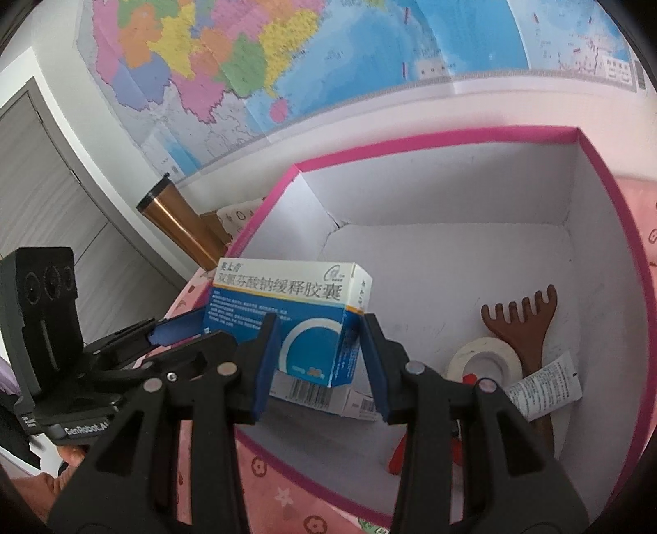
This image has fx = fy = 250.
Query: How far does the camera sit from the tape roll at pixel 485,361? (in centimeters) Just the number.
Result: 14.1
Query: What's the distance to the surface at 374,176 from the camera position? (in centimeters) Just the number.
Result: 23.8
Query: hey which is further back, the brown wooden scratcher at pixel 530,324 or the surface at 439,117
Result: surface at 439,117
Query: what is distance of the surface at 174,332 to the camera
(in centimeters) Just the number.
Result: 16.1
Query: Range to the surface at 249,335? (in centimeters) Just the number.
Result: 13.8
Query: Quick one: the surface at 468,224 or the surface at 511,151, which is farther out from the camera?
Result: surface at 468,224
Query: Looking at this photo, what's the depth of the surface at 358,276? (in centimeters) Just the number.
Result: 12.2
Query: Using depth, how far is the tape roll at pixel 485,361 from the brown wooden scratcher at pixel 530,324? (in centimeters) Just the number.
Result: 4.4
